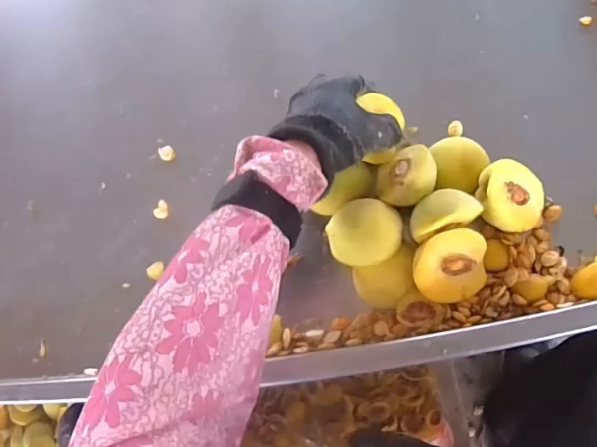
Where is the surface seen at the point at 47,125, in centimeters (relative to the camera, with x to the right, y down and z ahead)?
(-31.1, -12.2, 57.5)

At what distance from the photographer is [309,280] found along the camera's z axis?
48.4cm

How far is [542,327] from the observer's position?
361 mm

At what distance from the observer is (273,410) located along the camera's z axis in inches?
29.59

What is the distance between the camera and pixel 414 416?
2.260 feet

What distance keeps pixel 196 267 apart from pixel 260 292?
0.155ft

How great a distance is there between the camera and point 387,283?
16.65 inches

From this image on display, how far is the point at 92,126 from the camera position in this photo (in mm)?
555

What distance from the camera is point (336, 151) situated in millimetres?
369

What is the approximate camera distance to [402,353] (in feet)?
1.26

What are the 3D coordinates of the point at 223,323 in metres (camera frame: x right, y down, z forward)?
(-0.044, 0.058, 0.296)

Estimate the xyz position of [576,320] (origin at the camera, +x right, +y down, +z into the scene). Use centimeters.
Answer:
(21.6, 7.4, 35.5)

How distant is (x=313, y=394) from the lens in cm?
73.0
